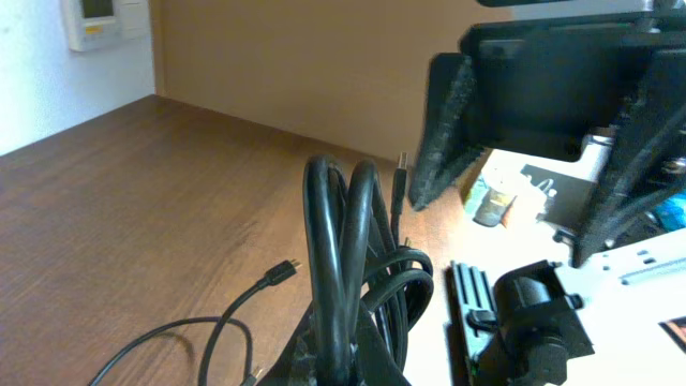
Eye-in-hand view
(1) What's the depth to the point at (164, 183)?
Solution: 59 cm
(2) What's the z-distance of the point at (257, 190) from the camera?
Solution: 64 cm
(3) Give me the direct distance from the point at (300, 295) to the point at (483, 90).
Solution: 36 cm
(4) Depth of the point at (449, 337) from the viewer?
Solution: 46 cm
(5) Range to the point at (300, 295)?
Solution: 46 cm
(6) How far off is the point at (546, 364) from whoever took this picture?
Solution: 31 cm
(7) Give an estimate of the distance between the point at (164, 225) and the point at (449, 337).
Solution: 43 cm
